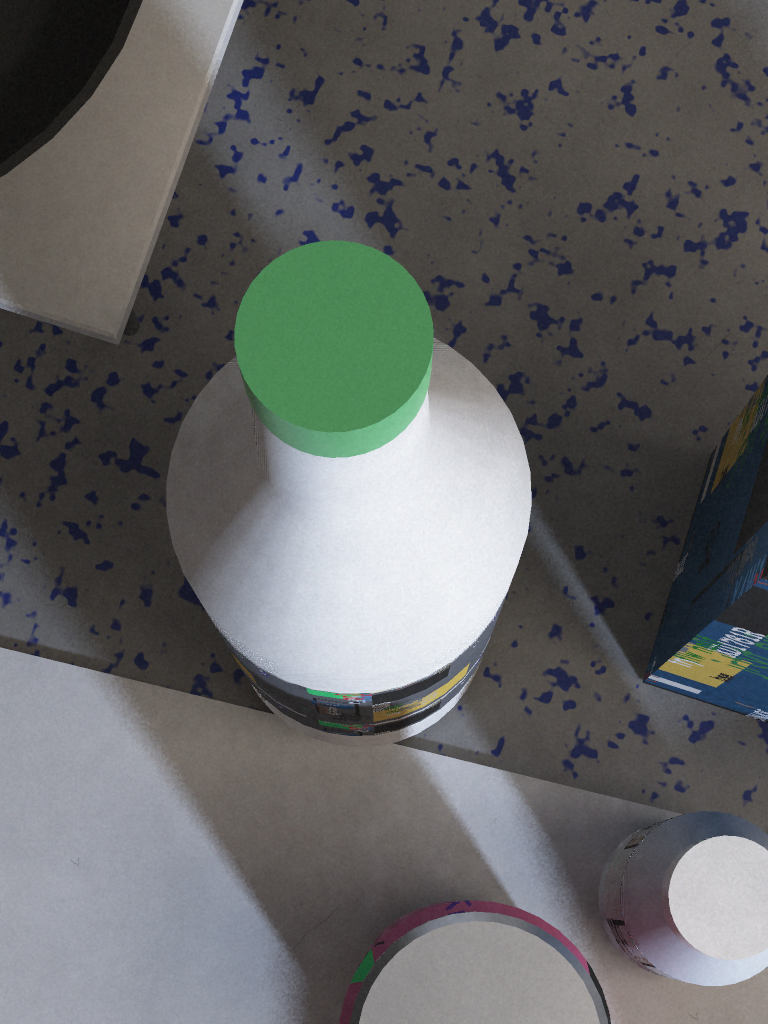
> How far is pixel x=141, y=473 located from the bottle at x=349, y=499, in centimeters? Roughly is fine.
27
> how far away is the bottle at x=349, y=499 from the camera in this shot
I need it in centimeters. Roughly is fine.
34
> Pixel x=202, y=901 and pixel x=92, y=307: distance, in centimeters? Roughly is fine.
18
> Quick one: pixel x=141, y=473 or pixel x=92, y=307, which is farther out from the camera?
pixel x=141, y=473
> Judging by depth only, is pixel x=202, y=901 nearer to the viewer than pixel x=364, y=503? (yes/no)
No
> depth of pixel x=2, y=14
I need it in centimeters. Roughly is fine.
52
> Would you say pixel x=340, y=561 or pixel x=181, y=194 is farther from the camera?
pixel x=181, y=194
